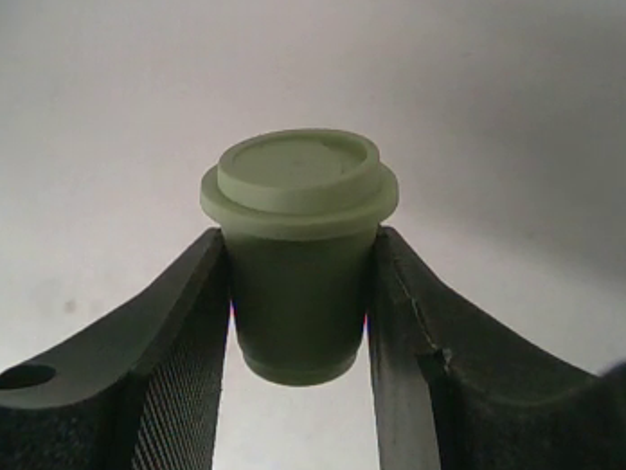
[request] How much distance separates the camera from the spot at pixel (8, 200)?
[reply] 257 mm
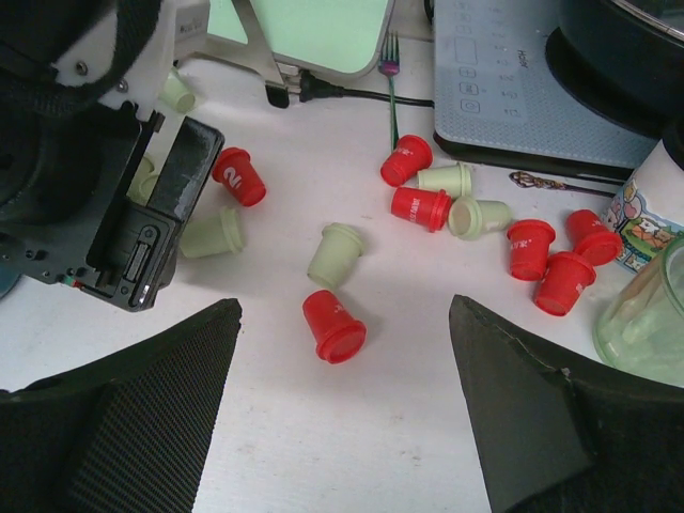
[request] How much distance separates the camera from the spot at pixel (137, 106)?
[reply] 180 mm
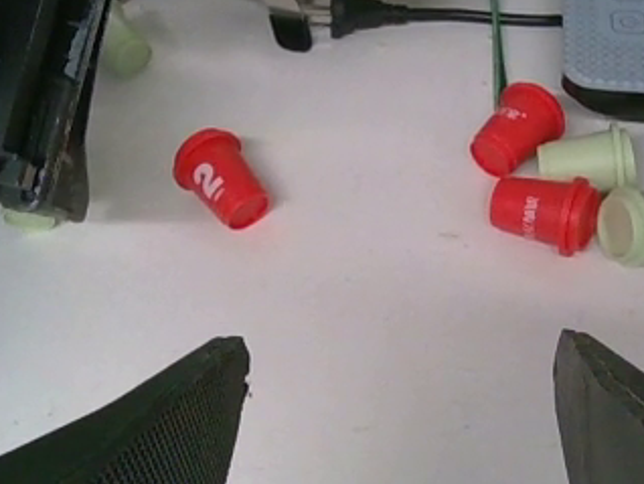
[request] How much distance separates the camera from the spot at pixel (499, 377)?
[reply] 328 mm
